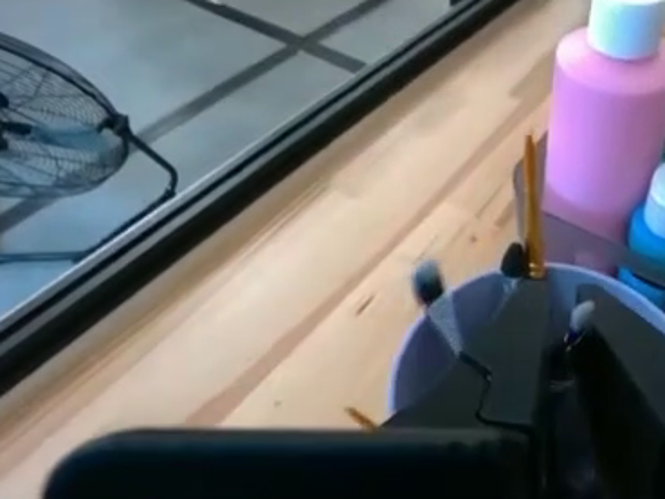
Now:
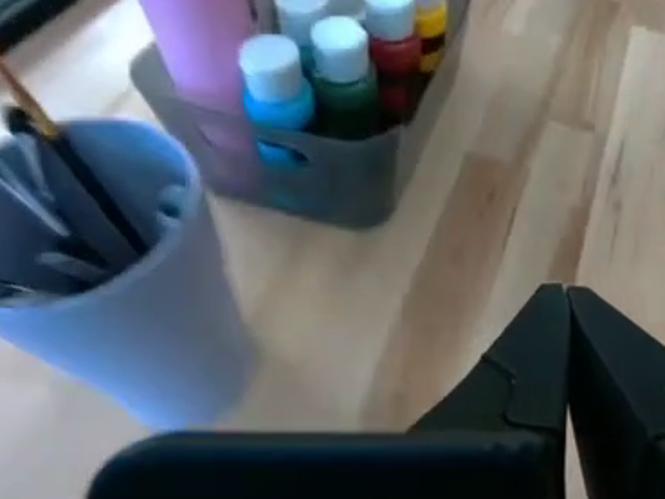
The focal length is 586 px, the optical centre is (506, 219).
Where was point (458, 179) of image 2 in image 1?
out of view
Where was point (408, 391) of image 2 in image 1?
out of view
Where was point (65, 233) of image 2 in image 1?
hidden
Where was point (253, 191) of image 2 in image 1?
hidden
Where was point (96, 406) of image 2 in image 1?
out of view
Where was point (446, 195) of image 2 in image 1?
out of view
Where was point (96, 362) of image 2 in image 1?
out of view
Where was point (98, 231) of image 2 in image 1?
hidden
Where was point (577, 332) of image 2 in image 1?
on the gripper
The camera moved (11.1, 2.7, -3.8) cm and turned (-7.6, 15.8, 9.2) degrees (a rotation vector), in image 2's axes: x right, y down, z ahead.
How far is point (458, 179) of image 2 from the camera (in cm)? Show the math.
In image 1: out of view, so can't triangulate
Estimated depth ≈ 37.4 cm
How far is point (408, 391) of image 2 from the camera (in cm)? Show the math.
In image 1: out of view, so can't triangulate
Estimated depth ≈ 28.8 cm
